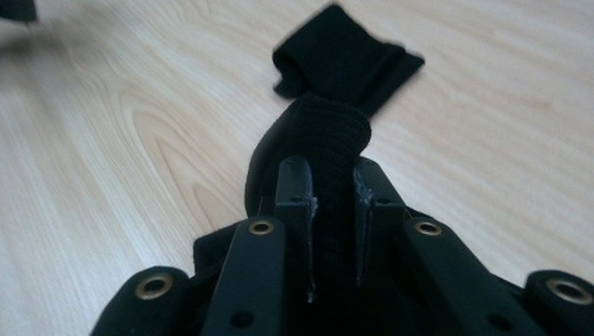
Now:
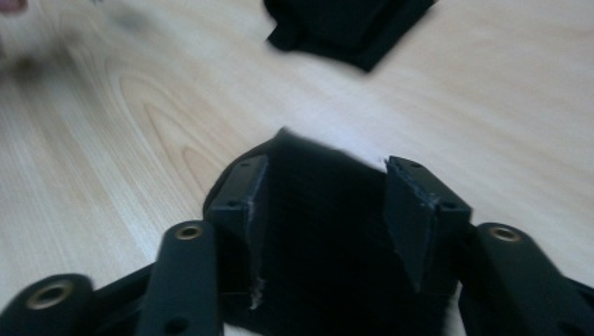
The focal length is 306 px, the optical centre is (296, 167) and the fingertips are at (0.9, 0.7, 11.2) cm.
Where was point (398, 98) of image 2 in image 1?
[389, 151]
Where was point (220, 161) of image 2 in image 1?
[229, 200]
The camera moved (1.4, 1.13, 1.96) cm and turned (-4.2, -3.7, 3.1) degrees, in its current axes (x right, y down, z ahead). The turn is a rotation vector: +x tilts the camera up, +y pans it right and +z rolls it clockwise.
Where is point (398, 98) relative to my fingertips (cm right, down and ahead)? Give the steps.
In image 1: (389, 151)
Lens distortion: small
With the camera's turn undone = (389, 151) rotated by (4.2, 3.7, -3.1) degrees = (410, 122)
Shift in y = 122 − 98 = 24 px
Pixels from centre = 122 − 167 = -45 px
Depth = (focal length × move down − pixels from centre × move ahead) / shift = (306 × 1.13 − (-45) × 1.96) / 24 = (345.78 − (-88.2)) / 24 = 433.98 / 24 = 18.1 cm
Right of the camera = (x − centre x) × depth / focal length = (398 − 296) × 18.1 / 306 = 6.0 cm
Down from the camera = (y − centre y) × depth / focal length = (98 − 167) × 18.1 / 306 = -4.1 cm
From the fingertips = (right, down, depth) − fingertips = (6.0, -4.1, 18.1) − (0.9, 0.7, 11.2) = (5.1, -4.8, 6.9) cm
If I closed now, would that point be between the fingertips? no
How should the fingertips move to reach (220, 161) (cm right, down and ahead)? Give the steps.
In image 1: (229, 200)
Lens distortion: small
With the camera's turn undone = (229, 200) rotated by (4.2, 3.7, -3.1) degrees = (251, 180)
Shift in x = 251 − 220 = 31 px
Pixels from centre = 251 − 296 = -45 px
Depth = (focal length × move right − pixels from centre × move ahead) / shift = (306 × 1.4 − (-45) × 1.96) / 31 = (428.4 − (-88.2)) / 31 = 516.6 / 31 = 16.7 cm
Right of the camera = (x − centre x) × depth / focal length = (220 − 296) × 16.7 / 306 = -4.1 cm
Down from the camera = (y − centre y) × depth / focal length = (161 − 167) × 16.7 / 306 = -0.3 cm
From the fingertips = (right, down, depth) − fingertips = (-4.1, -0.3, 16.7) − (0.9, 0.7, 11.2) = (-5.0, -1.0, 5.5) cm
If I closed now, would that point be between the fingertips? no
